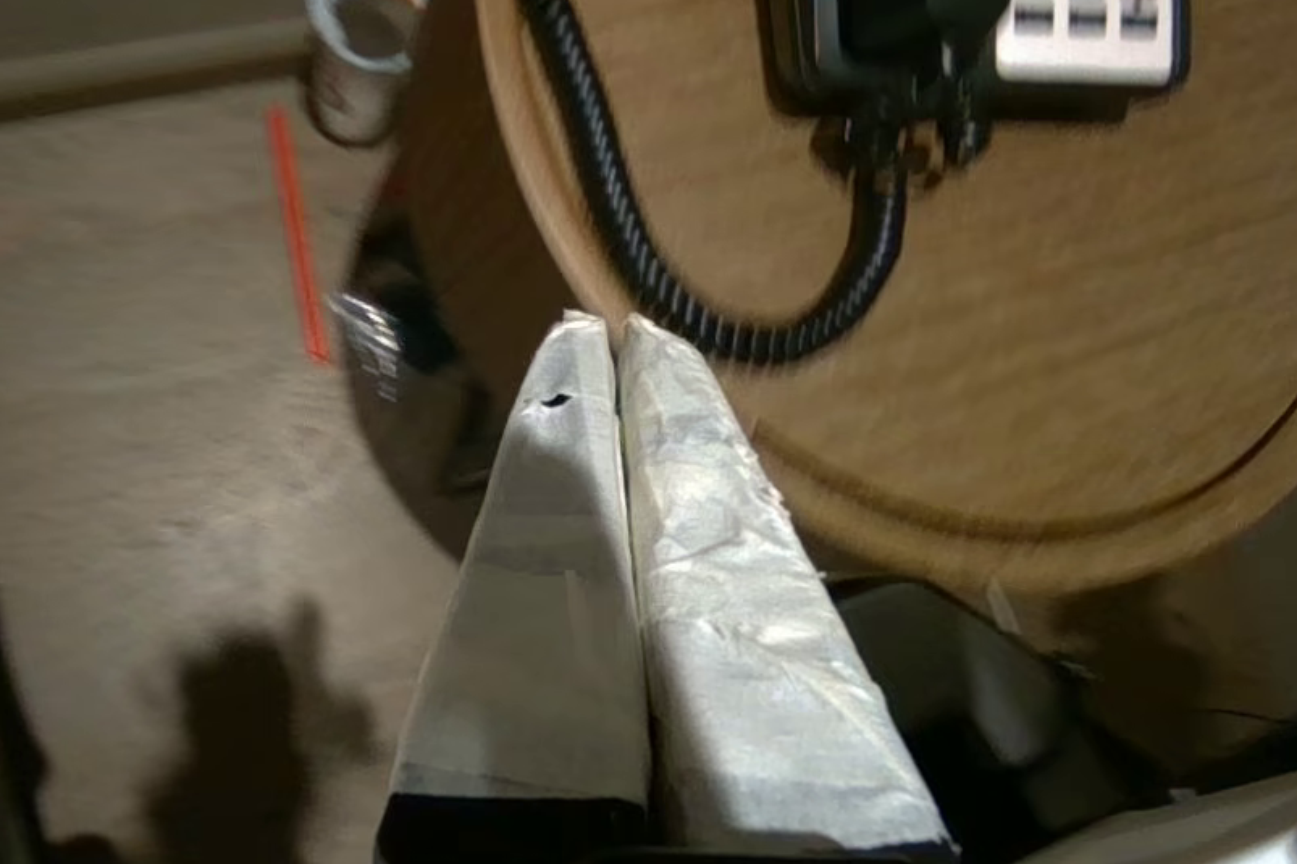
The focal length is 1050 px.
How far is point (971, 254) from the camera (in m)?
0.381
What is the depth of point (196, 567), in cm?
86.0
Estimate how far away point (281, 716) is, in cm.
87.1
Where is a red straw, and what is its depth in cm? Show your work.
Position in the image: (277, 112)
Opposite edges: (274, 105), (318, 361)
Apparent span = sqrt((318 - 274)**2 + (361 - 105)**2) = 260 px
Physical span ~ 22.7 cm
Distance = focal length * physical span / apparent span = 1050 * 22.7 / 260 = 91.7 cm
